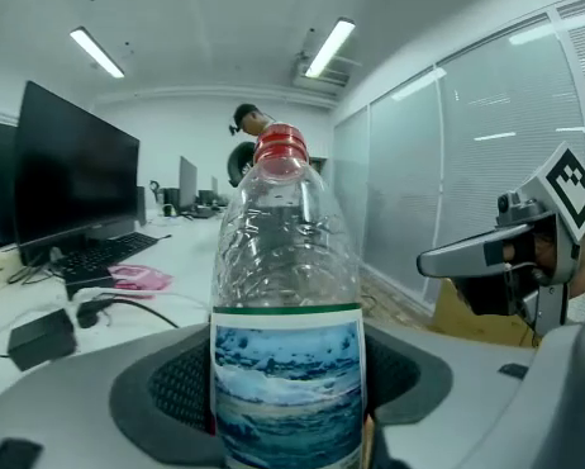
the bottle at [285, 330] observed depth:
0.05 m
measured depth of the spot at [423, 128]:
1.56 m
the spot at [410, 89] camera range:
1.59 m
